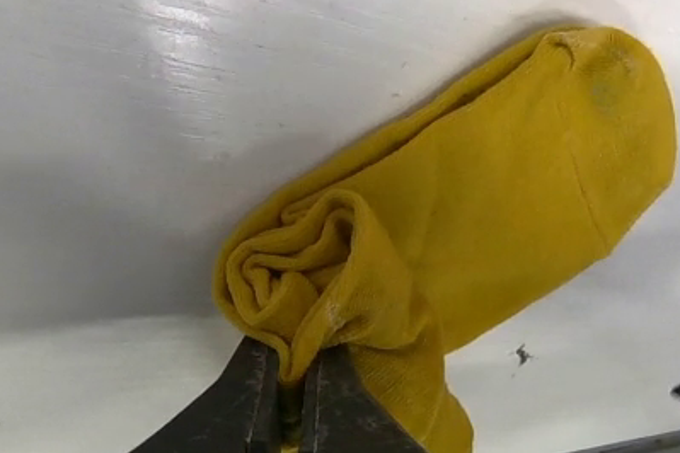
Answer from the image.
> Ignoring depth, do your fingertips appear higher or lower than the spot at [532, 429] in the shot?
higher
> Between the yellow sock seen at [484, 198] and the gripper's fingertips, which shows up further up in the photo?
the yellow sock seen at [484, 198]
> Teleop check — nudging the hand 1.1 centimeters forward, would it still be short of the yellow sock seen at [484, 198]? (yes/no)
yes
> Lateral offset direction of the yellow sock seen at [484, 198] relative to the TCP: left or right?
right
